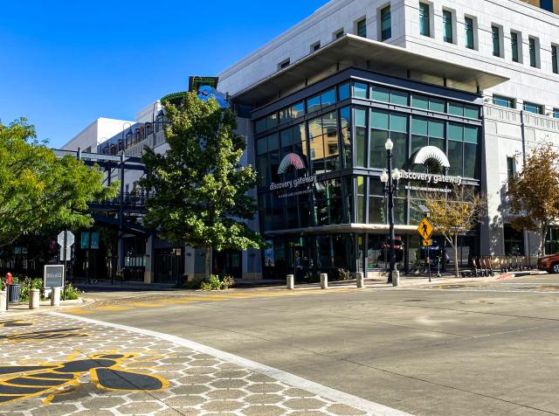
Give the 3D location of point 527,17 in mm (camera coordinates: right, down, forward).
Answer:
(22857, -17536, 47125)

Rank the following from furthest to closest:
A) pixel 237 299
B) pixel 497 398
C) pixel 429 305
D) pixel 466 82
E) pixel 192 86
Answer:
pixel 192 86, pixel 466 82, pixel 237 299, pixel 429 305, pixel 497 398

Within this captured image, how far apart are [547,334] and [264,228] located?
33.0 meters

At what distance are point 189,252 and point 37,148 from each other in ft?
63.8

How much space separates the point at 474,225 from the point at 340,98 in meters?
14.4

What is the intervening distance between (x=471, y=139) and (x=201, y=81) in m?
24.7

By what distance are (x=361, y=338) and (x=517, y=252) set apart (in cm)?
3630

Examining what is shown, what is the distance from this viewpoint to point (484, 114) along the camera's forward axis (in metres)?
40.8

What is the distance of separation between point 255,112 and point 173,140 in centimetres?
1247

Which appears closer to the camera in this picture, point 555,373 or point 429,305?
point 555,373

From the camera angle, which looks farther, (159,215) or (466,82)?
(466,82)

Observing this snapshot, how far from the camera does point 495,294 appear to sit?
19766 millimetres

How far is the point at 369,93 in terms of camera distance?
113ft

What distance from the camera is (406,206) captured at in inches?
1414

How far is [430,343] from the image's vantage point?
9828 millimetres

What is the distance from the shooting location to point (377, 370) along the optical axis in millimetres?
7684

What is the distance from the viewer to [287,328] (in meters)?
12.5

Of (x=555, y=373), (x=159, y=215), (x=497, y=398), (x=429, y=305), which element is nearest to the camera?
(x=497, y=398)

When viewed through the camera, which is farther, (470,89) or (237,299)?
(470,89)

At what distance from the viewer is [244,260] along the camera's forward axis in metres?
43.1

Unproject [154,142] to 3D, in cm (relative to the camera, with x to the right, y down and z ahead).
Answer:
(-1271, -669, 5178)

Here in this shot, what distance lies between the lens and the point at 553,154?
3900 centimetres

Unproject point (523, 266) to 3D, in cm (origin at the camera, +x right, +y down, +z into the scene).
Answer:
(1887, 456, 3947)
